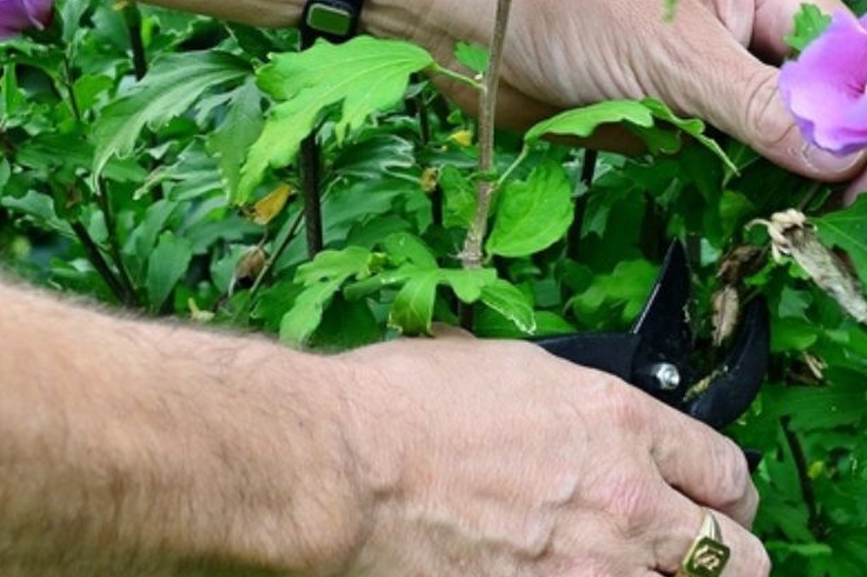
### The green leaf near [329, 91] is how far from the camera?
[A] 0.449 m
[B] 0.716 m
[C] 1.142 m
C

